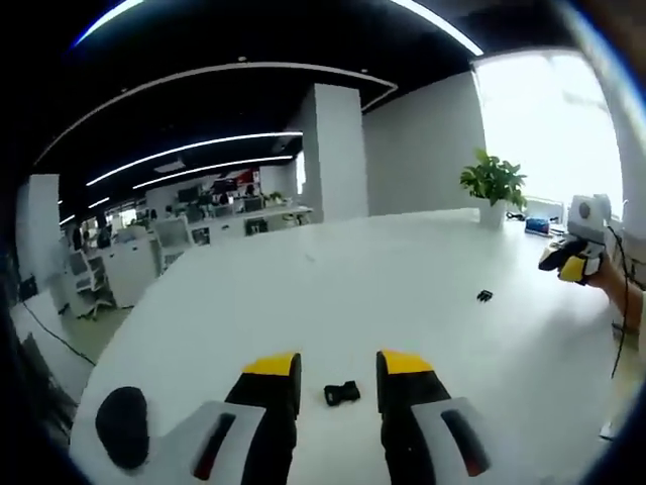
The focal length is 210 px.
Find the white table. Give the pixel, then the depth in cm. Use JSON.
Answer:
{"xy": [404, 263], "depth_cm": 46.1}

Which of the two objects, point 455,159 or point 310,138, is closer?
point 455,159

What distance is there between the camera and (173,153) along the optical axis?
3480 mm

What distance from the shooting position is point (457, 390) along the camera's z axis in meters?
0.138

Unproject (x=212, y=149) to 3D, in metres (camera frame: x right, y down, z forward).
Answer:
(-2.893, -2.517, 4.116)

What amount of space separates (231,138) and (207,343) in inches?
192.08

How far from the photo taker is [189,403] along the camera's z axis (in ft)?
0.439

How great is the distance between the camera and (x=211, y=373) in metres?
0.180

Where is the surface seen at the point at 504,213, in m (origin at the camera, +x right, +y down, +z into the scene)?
(0.816, -0.190, 0.763)

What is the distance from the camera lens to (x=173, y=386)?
149 millimetres

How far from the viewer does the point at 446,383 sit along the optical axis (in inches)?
5.92

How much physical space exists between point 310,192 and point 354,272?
2.871 meters

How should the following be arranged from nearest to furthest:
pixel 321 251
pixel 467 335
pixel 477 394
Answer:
1. pixel 477 394
2. pixel 467 335
3. pixel 321 251

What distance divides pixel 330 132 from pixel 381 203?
163.8cm

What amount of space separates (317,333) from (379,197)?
3805mm

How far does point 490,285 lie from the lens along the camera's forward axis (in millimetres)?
308

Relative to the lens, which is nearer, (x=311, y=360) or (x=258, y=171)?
(x=311, y=360)

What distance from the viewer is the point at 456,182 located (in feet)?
7.409
